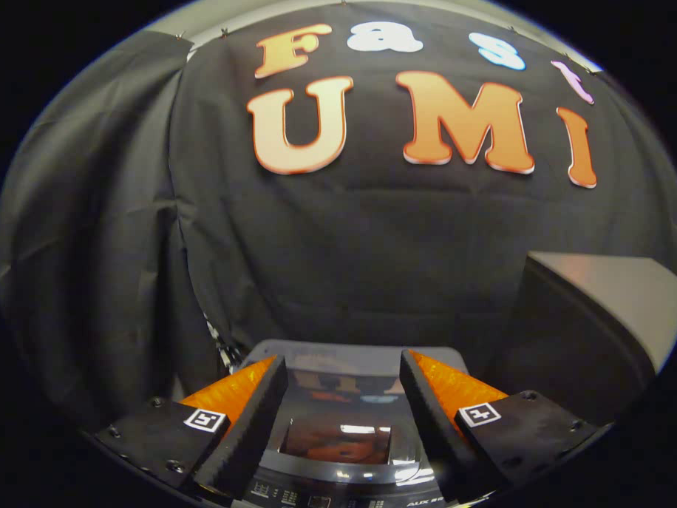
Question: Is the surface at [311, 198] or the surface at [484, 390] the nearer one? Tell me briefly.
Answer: The closer one is the surface at [484, 390].

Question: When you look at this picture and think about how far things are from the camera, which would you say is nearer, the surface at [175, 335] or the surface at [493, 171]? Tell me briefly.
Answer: Closer: the surface at [493, 171]

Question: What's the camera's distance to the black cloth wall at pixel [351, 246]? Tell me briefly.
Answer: About 44.1 cm from the camera.

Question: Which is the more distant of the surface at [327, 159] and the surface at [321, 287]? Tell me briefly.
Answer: The surface at [321, 287], by depth.

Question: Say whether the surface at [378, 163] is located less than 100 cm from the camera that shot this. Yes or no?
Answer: yes

